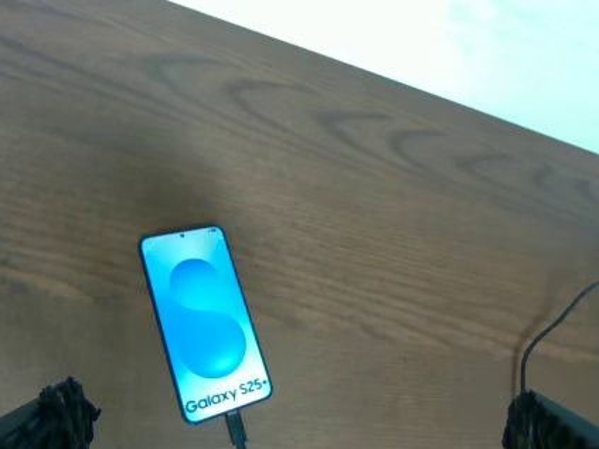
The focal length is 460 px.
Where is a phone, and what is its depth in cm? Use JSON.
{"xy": [214, 354], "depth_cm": 36.8}
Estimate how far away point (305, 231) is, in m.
0.459
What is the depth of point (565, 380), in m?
0.522
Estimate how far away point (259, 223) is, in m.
0.442
